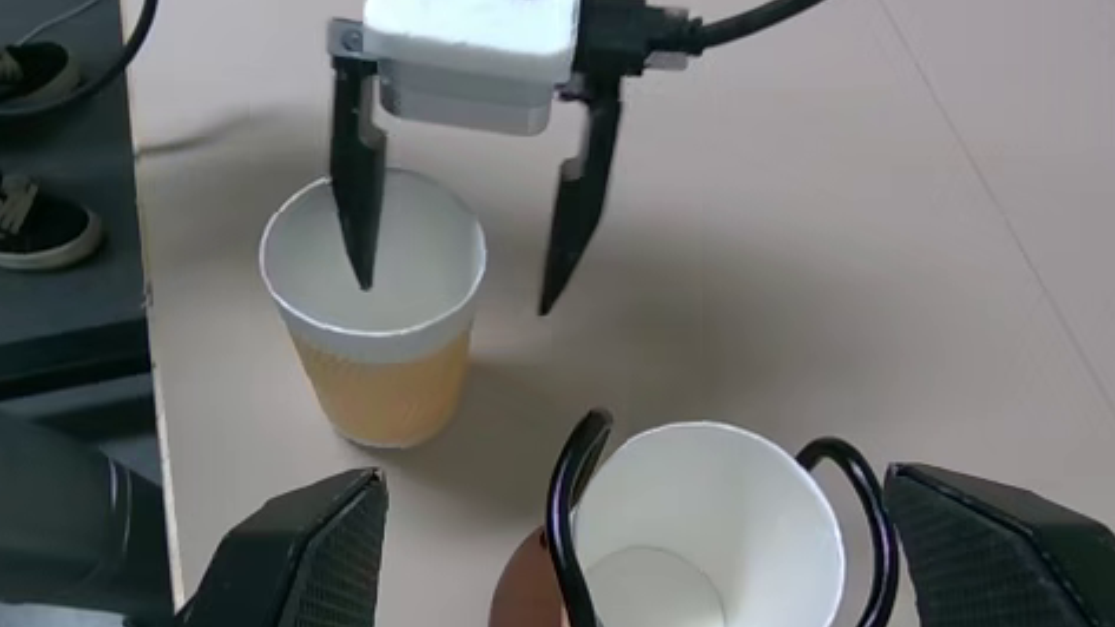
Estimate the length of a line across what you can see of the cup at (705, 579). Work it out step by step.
Physical size: about 8.8 cm
Opposite edges: (551, 566), (894, 596)
Size in pixels = sqrt((894 - 551)^2 + (596 - 566)^2) = 344 px
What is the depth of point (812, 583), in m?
0.258
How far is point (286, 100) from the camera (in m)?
0.431
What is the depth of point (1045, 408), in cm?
39.8
